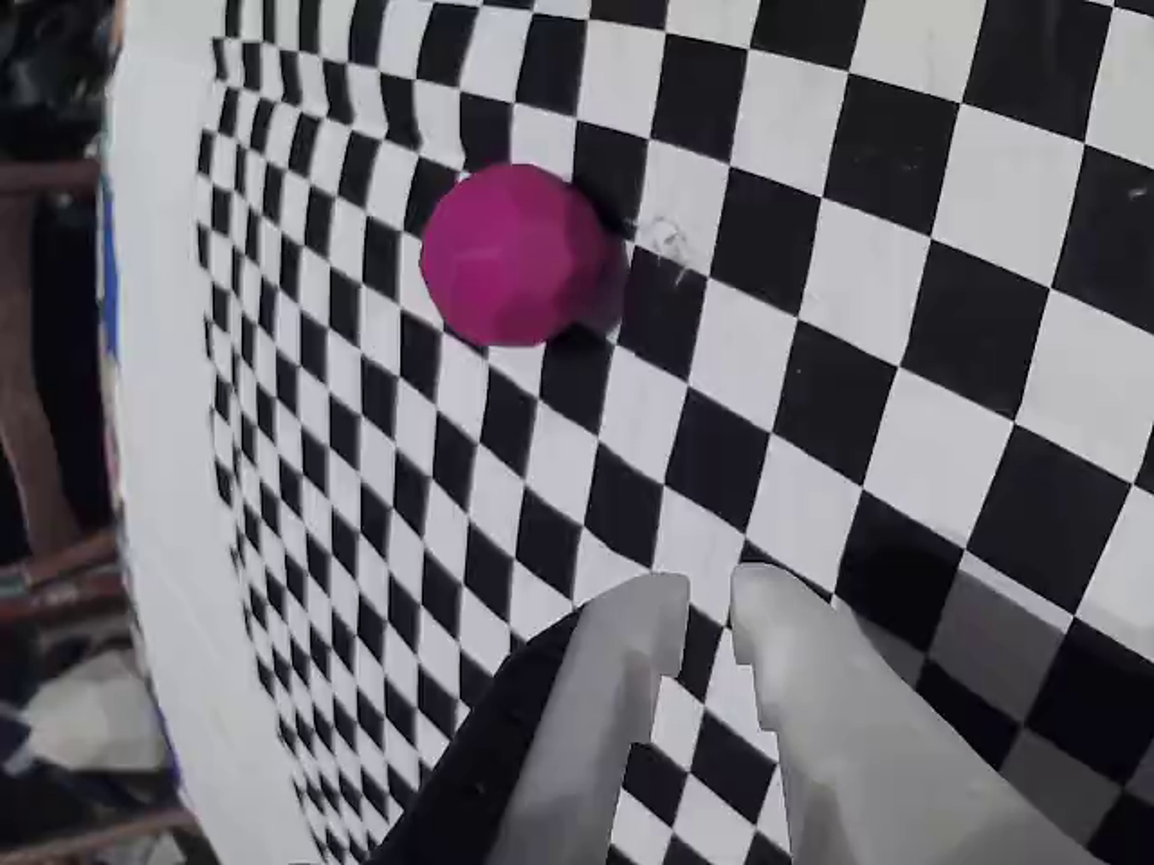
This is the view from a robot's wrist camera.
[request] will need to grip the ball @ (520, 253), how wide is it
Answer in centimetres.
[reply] 3.3 centimetres
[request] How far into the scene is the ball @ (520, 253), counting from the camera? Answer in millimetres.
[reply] 165 millimetres
